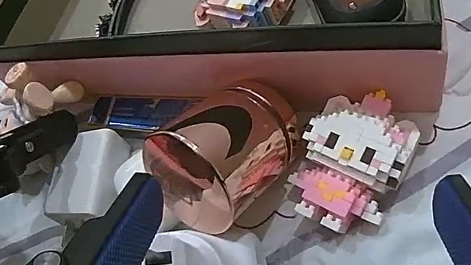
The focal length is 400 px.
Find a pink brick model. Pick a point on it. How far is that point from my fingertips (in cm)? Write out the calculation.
Where the fingertips would meet: at (299, 185), depth ≈ 12.9 cm
Pink brick model: at (359, 152), depth ≈ 15.1 cm
Ahead = object depth - fingertip depth = 15.1 - 12.9 = 2.2 cm
Right of the fingertips ≈ 2.3 cm
Down from the fingertips ≈ -0.7 cm
Straight-line distance = √(ahead² + right² + down²) = √(2.2² + 2.3² + (-0.7)²) = 3.3 cm
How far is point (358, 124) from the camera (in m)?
0.157
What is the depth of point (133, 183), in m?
0.105
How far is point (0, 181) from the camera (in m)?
0.130
